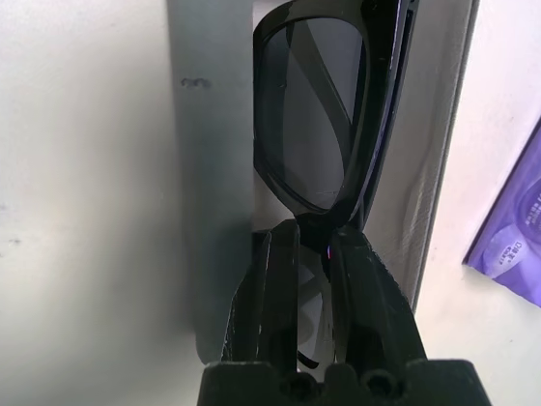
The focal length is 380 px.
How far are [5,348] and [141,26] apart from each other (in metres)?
0.127

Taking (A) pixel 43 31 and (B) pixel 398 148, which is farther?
(B) pixel 398 148

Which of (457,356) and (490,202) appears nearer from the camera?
(490,202)

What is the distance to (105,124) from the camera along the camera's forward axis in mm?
128

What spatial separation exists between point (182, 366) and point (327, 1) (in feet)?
0.546

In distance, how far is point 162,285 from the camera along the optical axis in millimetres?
161

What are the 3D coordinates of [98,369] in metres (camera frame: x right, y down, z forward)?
(-0.074, 0.072, 0.163)

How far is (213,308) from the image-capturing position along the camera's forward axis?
146 mm

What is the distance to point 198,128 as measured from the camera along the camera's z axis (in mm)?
122

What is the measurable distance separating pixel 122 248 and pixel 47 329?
1.67 inches

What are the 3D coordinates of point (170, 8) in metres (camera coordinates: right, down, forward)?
(-0.032, -0.063, 0.122)

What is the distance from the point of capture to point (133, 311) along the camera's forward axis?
16.0cm

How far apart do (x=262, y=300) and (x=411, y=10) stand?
0.242ft

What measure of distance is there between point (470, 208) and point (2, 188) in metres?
0.242

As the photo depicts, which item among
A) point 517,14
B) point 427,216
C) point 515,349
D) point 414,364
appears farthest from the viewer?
point 515,349

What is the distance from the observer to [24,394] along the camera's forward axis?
0.152 m

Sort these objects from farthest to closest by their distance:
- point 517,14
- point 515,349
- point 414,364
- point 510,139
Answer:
point 515,349 → point 510,139 → point 517,14 → point 414,364

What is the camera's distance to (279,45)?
119mm

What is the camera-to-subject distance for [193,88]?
0.387ft

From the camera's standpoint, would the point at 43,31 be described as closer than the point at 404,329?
No

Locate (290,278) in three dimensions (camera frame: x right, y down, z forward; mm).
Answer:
(5, 19, 93)

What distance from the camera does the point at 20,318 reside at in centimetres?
14.0

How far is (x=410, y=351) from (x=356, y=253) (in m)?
0.031
